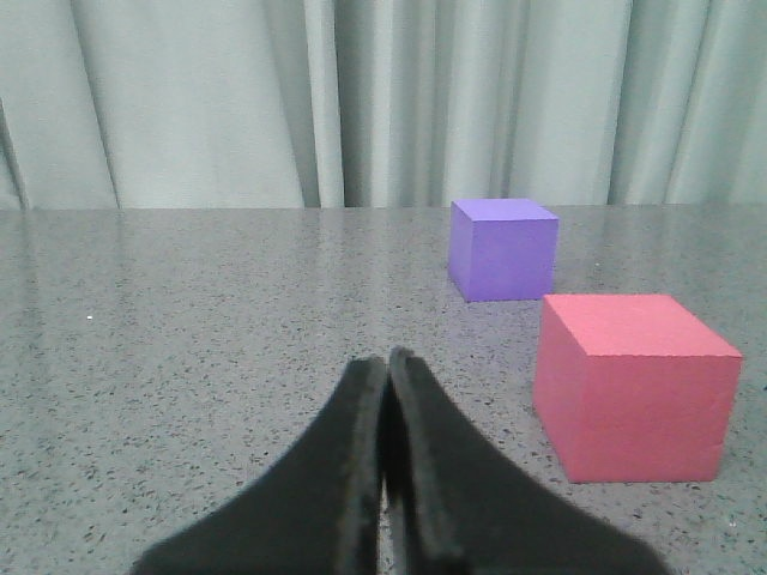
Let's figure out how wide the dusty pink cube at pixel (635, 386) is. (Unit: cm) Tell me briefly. Around 8.6 centimetres across.
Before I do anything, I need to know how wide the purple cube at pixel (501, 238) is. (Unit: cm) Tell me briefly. That'd be about 7.9 centimetres.
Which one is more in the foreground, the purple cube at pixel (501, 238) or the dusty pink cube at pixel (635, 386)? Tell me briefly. Should be the dusty pink cube.
